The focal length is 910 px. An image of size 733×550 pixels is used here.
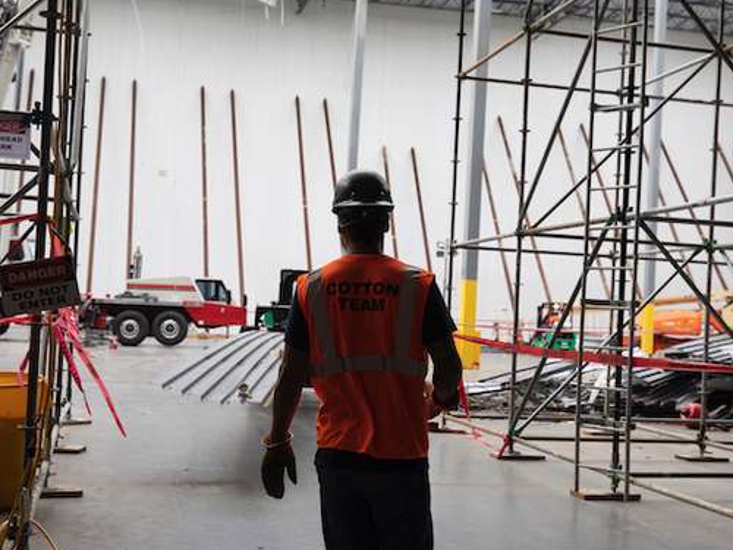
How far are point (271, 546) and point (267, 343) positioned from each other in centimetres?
889

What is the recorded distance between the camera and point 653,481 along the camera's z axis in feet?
26.9

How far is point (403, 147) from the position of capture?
29806 mm

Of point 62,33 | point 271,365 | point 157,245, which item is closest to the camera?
point 62,33

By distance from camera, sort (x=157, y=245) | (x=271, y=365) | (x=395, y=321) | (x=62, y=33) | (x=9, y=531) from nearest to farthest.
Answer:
(x=395, y=321), (x=9, y=531), (x=62, y=33), (x=271, y=365), (x=157, y=245)

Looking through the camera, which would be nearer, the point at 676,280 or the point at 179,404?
the point at 179,404

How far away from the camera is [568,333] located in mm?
17296

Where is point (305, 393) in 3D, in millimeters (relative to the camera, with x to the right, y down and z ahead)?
(-947, 1848, 14022)

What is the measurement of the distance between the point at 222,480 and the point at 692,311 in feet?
59.2

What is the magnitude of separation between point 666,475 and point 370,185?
5.32 m

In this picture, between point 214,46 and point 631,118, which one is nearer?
point 631,118

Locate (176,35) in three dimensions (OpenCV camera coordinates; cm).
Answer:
(-596, -749, 2856)

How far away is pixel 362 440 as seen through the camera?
2905 mm

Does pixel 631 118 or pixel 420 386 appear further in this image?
pixel 631 118

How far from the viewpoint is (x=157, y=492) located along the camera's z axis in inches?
261

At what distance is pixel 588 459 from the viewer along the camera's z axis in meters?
9.16

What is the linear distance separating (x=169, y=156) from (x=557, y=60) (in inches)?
530

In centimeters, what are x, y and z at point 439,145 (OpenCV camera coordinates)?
(239, -425, 3008)

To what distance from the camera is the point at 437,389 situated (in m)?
3.08

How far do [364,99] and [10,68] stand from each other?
12897 millimetres

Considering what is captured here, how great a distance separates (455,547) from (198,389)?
4201 millimetres

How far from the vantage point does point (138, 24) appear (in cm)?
2827

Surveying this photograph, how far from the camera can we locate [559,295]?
29.1 metres
